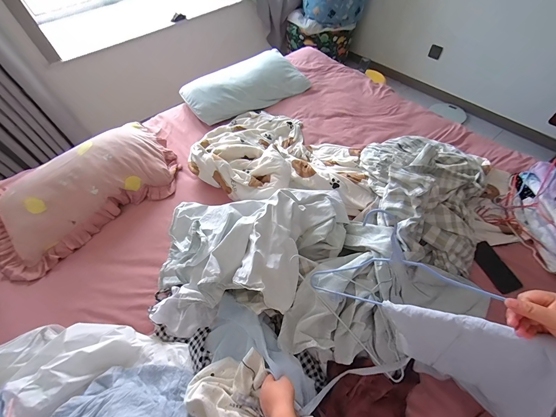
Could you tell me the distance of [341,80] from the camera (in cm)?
155.9

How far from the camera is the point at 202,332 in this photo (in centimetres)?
72.6

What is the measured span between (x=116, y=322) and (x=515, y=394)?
3.247 feet

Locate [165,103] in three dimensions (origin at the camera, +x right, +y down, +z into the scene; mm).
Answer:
(-945, -882, 2195)

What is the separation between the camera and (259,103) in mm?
1437

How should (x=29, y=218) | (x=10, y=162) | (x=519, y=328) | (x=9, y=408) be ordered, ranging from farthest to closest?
(x=10, y=162) → (x=29, y=218) → (x=9, y=408) → (x=519, y=328)

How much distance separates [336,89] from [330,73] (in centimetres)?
16.2

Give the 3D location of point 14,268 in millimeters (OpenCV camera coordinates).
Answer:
(-907, 205, 898)

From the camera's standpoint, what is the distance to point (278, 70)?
1504 millimetres

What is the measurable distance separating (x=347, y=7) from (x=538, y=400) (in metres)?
2.74

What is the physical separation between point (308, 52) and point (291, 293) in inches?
67.45

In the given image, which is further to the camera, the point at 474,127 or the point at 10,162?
the point at 474,127

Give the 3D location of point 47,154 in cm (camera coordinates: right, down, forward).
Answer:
(-156.6, -36.2, 177.1)

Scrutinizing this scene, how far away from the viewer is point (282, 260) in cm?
68.3

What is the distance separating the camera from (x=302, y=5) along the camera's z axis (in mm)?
2358

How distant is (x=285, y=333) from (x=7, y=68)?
2.02 meters

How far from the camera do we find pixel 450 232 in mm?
790

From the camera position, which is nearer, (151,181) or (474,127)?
(151,181)

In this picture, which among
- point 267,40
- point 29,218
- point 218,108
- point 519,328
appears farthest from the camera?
point 267,40

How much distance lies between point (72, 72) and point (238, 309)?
2.00 metres

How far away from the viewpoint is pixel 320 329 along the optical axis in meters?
0.67

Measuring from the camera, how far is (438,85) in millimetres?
2350
